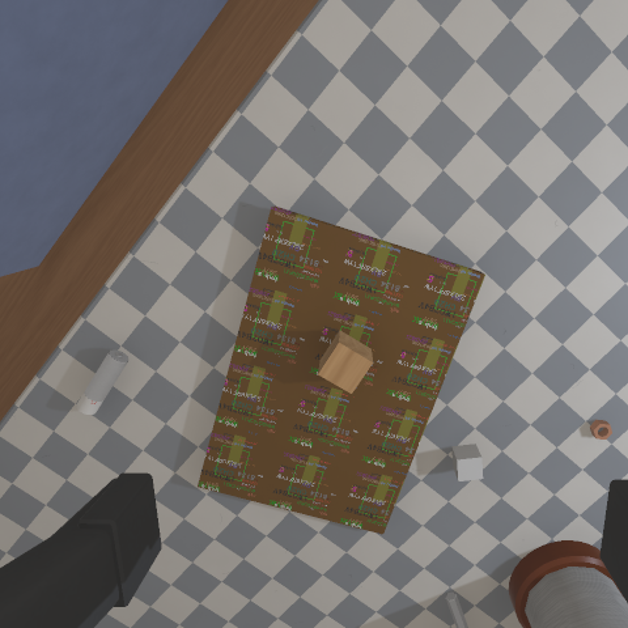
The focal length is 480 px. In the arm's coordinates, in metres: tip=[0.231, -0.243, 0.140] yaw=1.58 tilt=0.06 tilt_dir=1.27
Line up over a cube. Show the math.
Cube: at (346, 361)
Spot straight below the gripper: (357, 281)
Error right in the image: about -0.008 m
Error up in the image: about -0.048 m
Image right, in the arm's axes = (cos(yaw), sin(yaw)) = (cos(1.58), sin(1.58)) = (-0.009, 1.000)
Image up, in the arm's axes = (-sin(yaw), cos(yaw)) = (-1.000, -0.009)
Move = error right * image right + error up * image up = -0.008 * (-0.009, 1.000) + (-0.048) * (-1.000, -0.009) = (0.048, -0.008) m
New position = tip + move = (0.231, -0.243) + (0.048, -0.008) = (0.279, -0.251) m
Distance to move = sqrt(0.048^2 + (-0.008)^2) = 0.049 m
Already lined up (within 0.02 m)? 0.049 >= 0.02, so no
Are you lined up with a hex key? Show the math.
Hex key: at (455, 610)
Spot straight below the gripper: (357, 281)
Error right in the image: about 0.079 m
Error up in the image: about -0.284 m
Image right, in the arm's axes = (cos(yaw), sin(yaw)) = (cos(1.58), sin(1.58)) = (-0.009, 1.000)
Image up, in the arm's axes = (-sin(yaw), cos(yaw)) = (-1.000, -0.009)
Move = error right * image right + error up * image up = 0.079 * (-0.009, 1.000) + (-0.284) * (-1.000, -0.009) = (0.283, 0.082) m
New position = tip + move = (0.231, -0.243) + (0.283, 0.082) = (0.514, -0.161) m
Distance to move = sqrt(0.283^2 + 0.082^2) = 0.295 m
Lined up (within 0.02 m)? 0.295 >= 0.02, so no
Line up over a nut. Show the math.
Nut: at (603, 432)
Spot straight below the gripper: (357, 281)
Error right in the image: about 0.187 m
Error up in the image: about -0.123 m
Image right, in the arm's axes = (cos(yaw), sin(yaw)) = (cos(1.58), sin(1.58)) = (-0.009, 1.000)
Image up, in the arm's axes = (-sin(yaw), cos(yaw)) = (-1.000, -0.009)
Move = error right * image right + error up * image up = 0.187 * (-0.009, 1.000) + (-0.123) * (-1.000, -0.009) = (0.121, 0.188) m
New position = tip + move = (0.231, -0.243) + (0.121, 0.188) = (0.352, -0.055) m
Distance to move = sqrt(0.121^2 + 0.188^2) = 0.224 m
Already lined up (within 0.02 m)? 0.224 >= 0.02, so no
